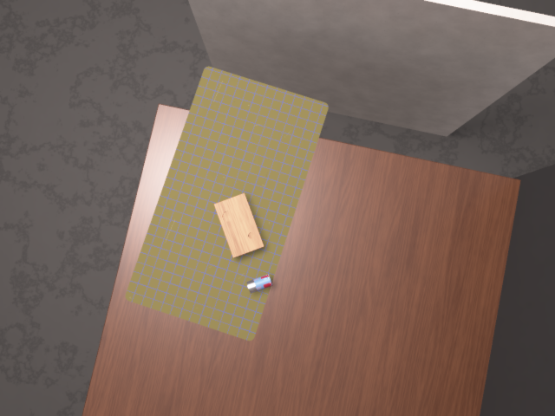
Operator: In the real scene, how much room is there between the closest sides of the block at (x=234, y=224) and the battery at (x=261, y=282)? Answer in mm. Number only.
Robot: 57
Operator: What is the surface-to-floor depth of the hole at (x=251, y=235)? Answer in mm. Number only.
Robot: 6
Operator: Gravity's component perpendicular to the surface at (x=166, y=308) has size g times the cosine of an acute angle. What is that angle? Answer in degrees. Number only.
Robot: 1
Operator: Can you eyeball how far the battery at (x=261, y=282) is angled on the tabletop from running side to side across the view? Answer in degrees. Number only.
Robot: 19
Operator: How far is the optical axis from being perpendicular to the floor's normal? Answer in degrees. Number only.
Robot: 85
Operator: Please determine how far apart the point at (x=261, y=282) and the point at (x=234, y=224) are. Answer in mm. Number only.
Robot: 136
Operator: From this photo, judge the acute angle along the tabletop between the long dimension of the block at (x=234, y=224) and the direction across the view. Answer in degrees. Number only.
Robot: 70
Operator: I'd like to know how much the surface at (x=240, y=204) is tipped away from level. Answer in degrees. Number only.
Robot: 0
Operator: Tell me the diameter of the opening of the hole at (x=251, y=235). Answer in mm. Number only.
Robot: 13
